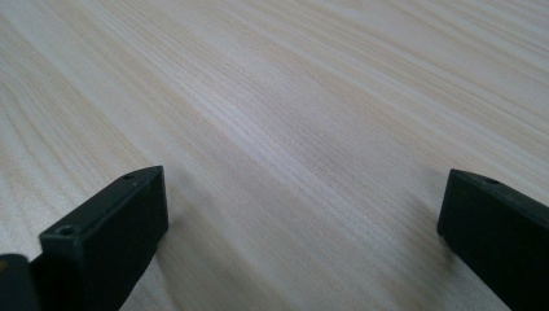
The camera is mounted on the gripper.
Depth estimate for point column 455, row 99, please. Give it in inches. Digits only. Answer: 4.8
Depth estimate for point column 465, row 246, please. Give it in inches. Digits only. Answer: 3.0
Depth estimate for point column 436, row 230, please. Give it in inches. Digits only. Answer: 3.8
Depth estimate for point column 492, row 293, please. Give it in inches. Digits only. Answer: 3.5
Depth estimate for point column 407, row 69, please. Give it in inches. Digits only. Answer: 5.1
